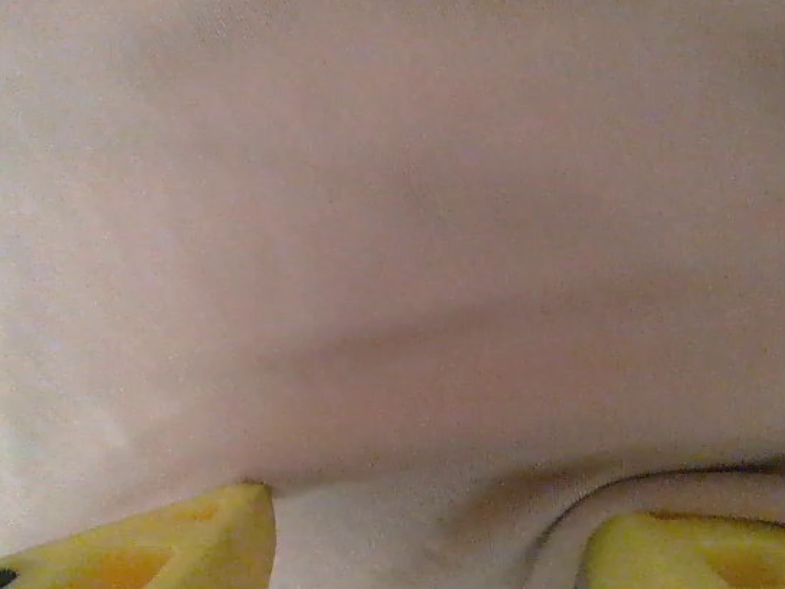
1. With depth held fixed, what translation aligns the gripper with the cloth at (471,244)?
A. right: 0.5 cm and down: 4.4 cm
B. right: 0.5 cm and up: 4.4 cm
B. right: 0.5 cm and up: 4.4 cm
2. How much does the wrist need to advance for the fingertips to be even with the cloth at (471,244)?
0.6 cm
